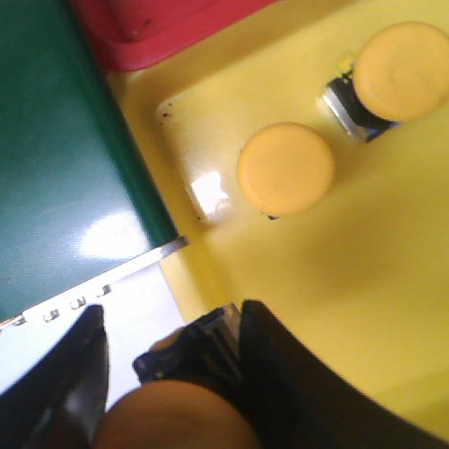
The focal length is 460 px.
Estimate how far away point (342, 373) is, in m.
0.258
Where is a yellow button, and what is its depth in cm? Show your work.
Pixel: (406, 70)
Edge pixels: (376, 33), (436, 108)
Size in pixels = sqrt((436 - 376)^2 + (108 - 33)^2) = 96 px
Physical size: about 3.6 cm
Depth = focal length * physical size / size in pixels = 460 * 3.6 / 96 = 17.2 cm
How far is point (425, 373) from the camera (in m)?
0.250
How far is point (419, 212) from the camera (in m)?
0.246
